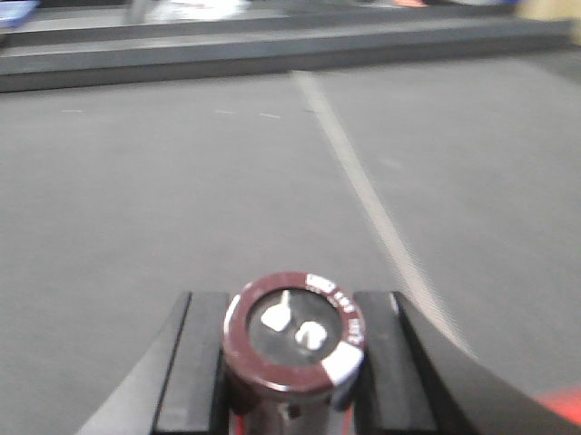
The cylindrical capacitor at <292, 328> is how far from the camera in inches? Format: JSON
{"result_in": 3.8}
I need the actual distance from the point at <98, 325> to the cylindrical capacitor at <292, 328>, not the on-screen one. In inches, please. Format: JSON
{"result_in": 19.0}
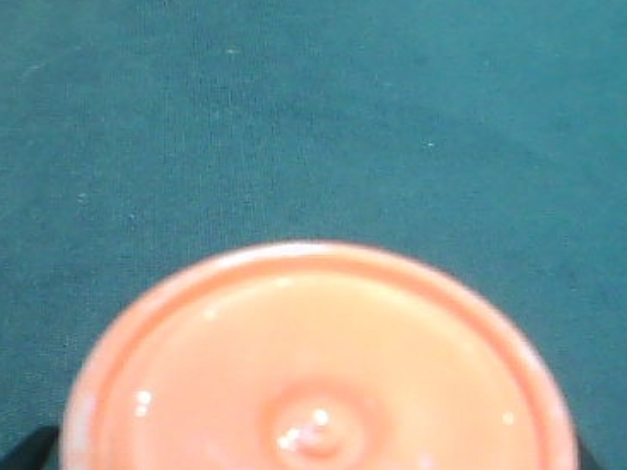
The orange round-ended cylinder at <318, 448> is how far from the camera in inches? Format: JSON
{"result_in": 3.1}
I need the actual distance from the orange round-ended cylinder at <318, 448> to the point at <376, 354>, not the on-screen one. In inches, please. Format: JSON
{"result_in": 0.5}
